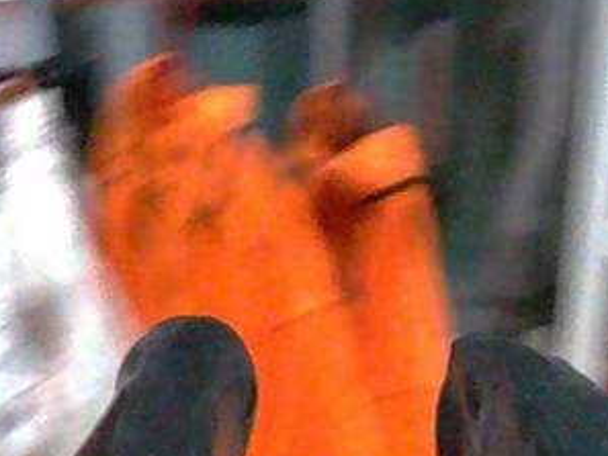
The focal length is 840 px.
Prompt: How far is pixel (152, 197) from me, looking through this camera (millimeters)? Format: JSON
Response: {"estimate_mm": 593}

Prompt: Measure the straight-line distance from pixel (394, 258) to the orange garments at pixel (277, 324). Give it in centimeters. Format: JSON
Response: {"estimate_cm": 10.9}

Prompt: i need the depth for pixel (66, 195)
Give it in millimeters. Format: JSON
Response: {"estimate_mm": 502}

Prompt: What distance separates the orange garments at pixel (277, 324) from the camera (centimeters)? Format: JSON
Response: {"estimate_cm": 51.6}

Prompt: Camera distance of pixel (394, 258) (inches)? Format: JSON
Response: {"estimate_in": 22.9}

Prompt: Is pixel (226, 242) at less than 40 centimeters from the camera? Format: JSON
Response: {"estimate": false}

